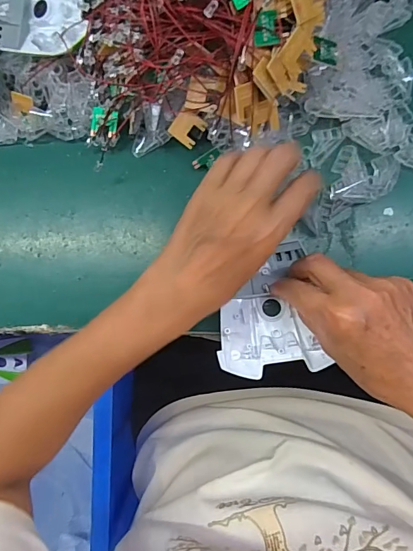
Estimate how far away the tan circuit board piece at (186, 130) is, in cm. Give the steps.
Edge pixels: (198, 115), (178, 142)
Physical size ≈ 2.8 cm
Size in pixels = sqrt((198 - 178)^2 + (142 - 115)^2) = 34 px
Focal length ≈ 410 px
Distance = focal length * physical size / size in pixels = 410 * 2.8 / 34 = 33.8 cm
